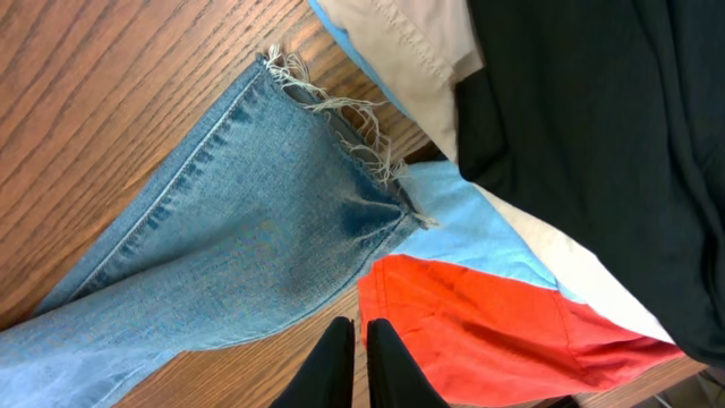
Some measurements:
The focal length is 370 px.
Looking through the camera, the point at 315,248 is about 23.3 centimeters away.
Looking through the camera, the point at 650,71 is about 16.6 centimeters away.
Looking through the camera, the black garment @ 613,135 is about 17.7 centimeters away.
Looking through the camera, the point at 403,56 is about 18.1 centimeters away.
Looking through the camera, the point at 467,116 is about 19.1 centimeters away.
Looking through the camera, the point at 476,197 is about 22.4 centimeters away.
